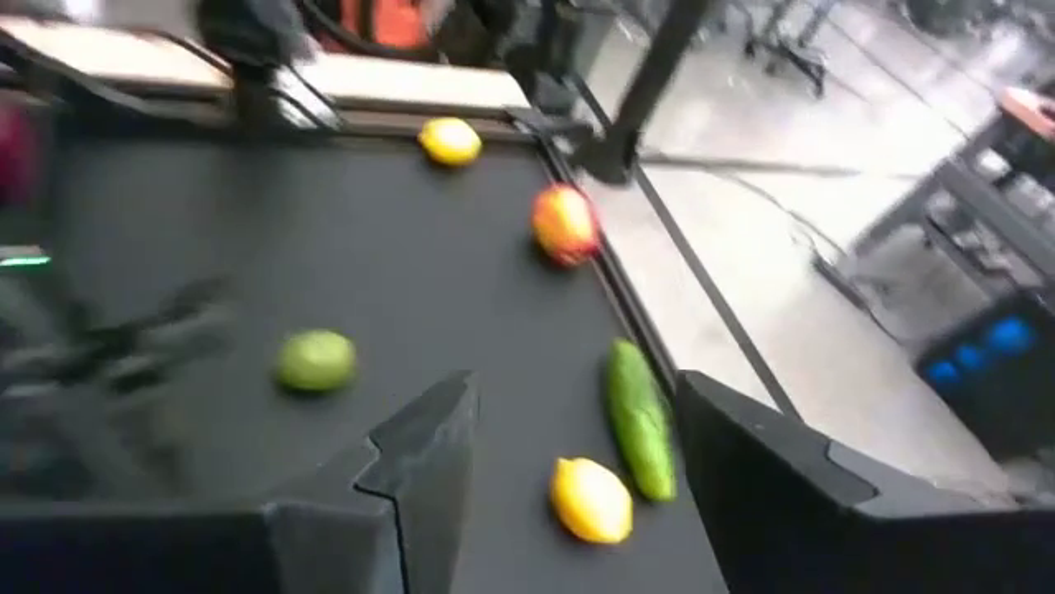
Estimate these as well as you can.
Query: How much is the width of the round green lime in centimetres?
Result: 6.0
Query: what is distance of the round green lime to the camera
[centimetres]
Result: 41.8
